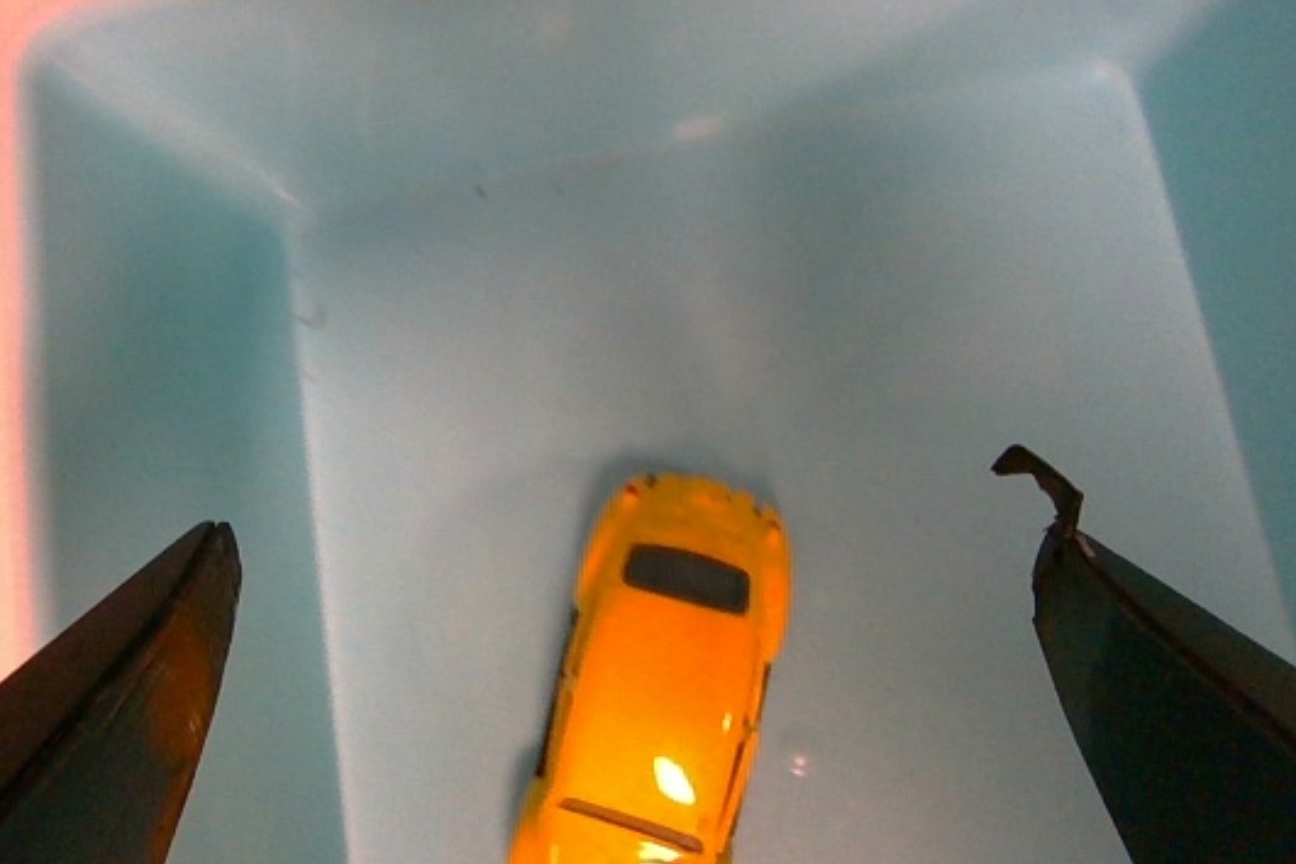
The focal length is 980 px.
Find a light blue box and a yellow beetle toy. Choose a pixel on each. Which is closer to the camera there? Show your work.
Light blue box: at (723, 140), depth ≈ 24.9 cm
Yellow beetle toy: at (655, 689), depth ≈ 19.6 cm
Comparison: 19.6 < 24.9
Answer: yellow beetle toy
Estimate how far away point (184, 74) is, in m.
0.186
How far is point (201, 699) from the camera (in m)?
0.090
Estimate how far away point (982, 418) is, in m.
0.228
